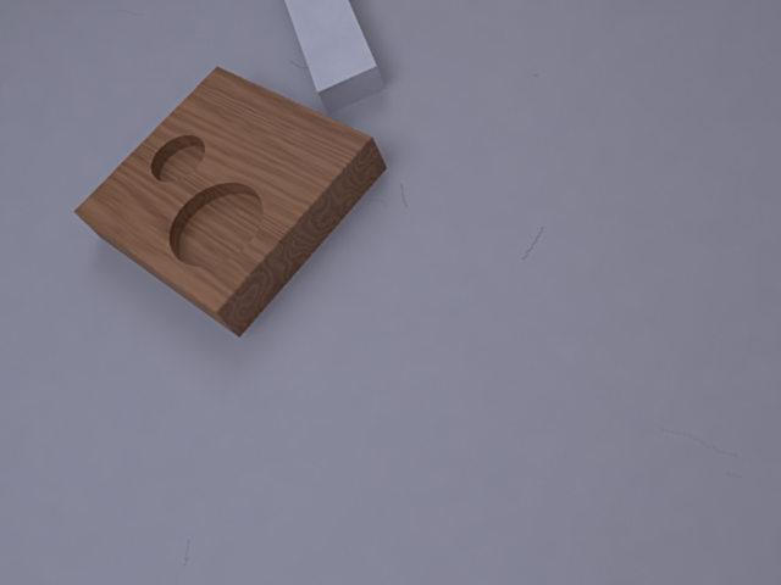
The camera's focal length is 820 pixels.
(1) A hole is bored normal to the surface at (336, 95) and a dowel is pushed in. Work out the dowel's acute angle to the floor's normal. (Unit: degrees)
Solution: 90 deg.
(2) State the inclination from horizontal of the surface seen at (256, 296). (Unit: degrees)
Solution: 90 deg.
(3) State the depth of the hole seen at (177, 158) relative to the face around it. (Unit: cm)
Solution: 0.8 centimeters.
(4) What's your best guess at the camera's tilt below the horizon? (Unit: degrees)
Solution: 54 deg.
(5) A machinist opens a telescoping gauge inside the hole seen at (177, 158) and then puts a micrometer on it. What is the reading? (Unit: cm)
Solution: 2.7 centimeters.
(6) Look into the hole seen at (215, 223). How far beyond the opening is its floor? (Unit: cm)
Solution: 0.8 centimeters.
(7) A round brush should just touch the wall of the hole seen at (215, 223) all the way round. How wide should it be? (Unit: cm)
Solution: 4.3 centimeters.
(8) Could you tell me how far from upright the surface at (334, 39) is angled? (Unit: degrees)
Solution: 90 deg.
